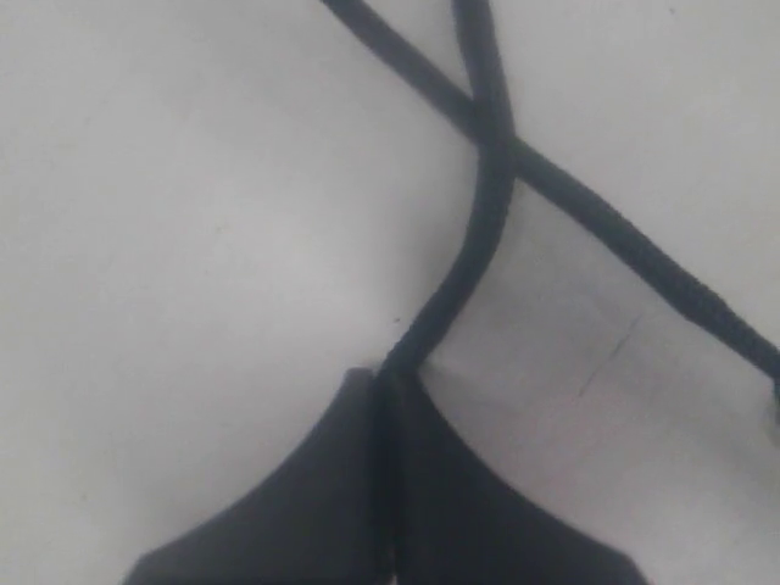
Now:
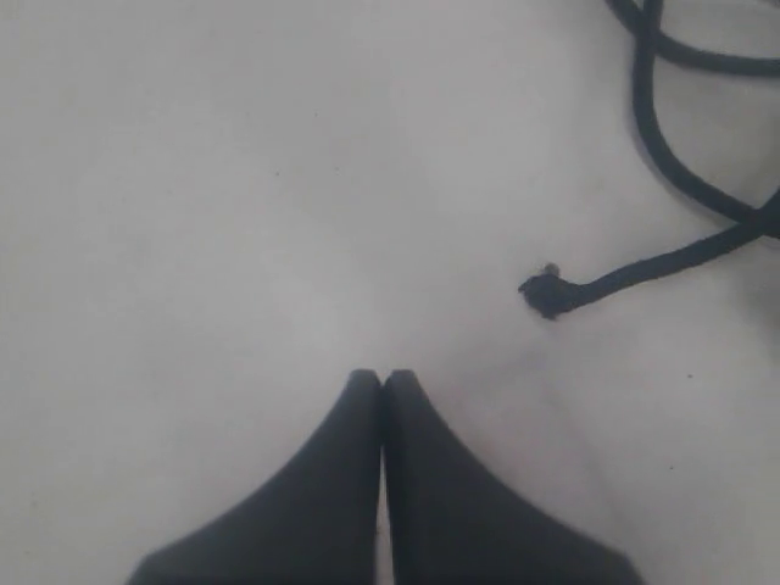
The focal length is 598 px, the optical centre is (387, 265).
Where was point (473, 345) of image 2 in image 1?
[84, 342]
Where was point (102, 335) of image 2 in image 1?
out of view
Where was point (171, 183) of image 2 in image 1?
out of view
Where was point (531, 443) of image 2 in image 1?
[209, 460]
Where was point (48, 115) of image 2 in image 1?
out of view
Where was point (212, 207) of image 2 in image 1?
out of view
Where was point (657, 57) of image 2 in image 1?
out of view
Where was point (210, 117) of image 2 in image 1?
out of view
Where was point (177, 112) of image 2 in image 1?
out of view
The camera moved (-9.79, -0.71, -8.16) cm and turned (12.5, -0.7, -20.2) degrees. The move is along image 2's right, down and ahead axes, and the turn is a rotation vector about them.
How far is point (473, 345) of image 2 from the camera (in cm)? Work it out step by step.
Match in image 1: (84, 342)
Lens distortion: small
Without the rotation = (84, 342) rotated by (-12.5, 0.7, 20.2) degrees = (52, 363)
Shift in x = 52 − 473 = -421 px
Pixels from centre = 52 − 387 = -335 px
Depth = (focal length × move right − pixels from centre × move ahead) / shift = (598 × (-9.79) − (-335) × (-8.16)) / (-421) = (-5854.42 − 2733.6) / (-421) = -8588.02 / (-421) = 20.4 cm
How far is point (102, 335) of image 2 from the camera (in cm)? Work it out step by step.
Match in image 1: out of view, so can't triangulate
Depth by eye ≈ 22.1 cm
